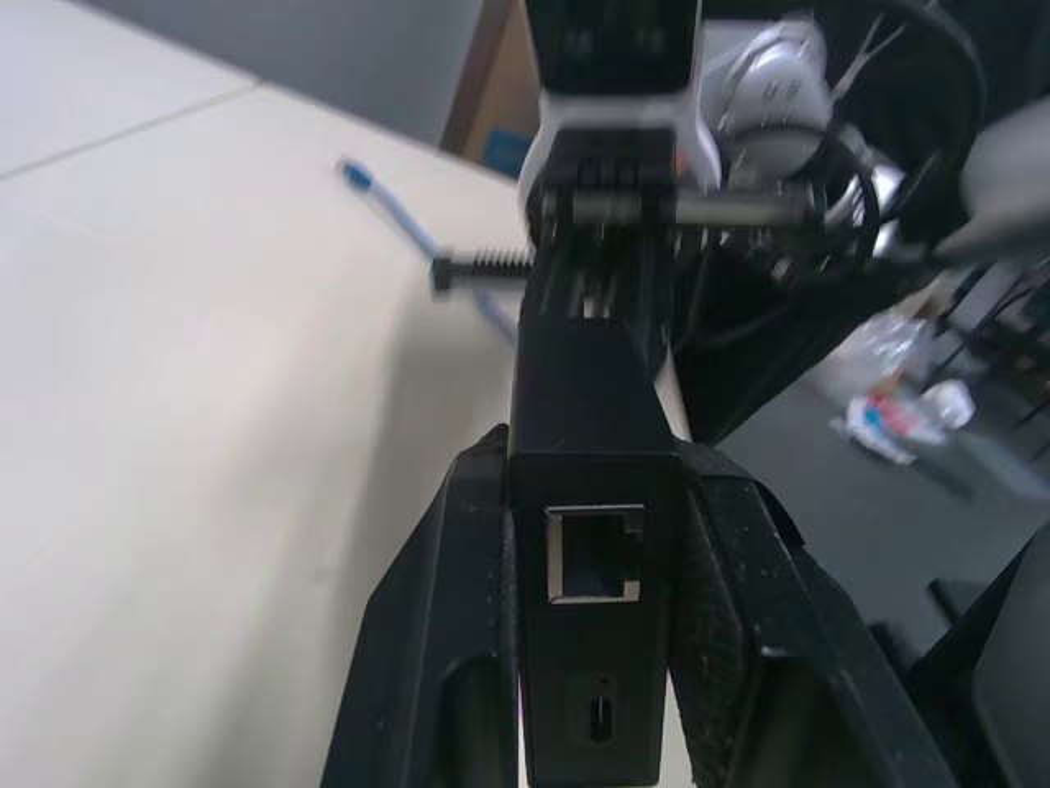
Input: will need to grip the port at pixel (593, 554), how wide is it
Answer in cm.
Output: ~1.1 cm
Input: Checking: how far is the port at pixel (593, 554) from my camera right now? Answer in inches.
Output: ~3.0 in
